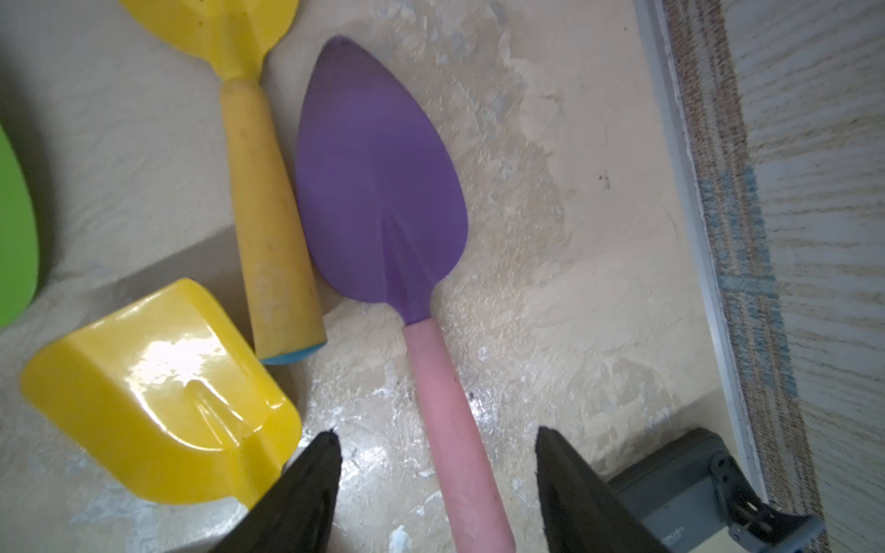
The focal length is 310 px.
<question>To nudge the yellow handle with the gripper, which way should the gripper head, left or right, from the camera's view?</question>
<answer>left</answer>
<question>If this photo were rotated 180 degrees, which would then sit nearer the top edge, the yellow handle or the yellow shovel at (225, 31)?</question>
<answer>the yellow handle</answer>
<question>Suppose the yellow handle gets flicked horizontally so it leaves the picture as soon as possible. Does it go right or left?</question>
<answer>left</answer>
<question>If you pan a magnifier downward starting at the photo's top edge, which of the yellow handle or the yellow shovel does it pass over first?</question>
<answer>the yellow shovel</answer>
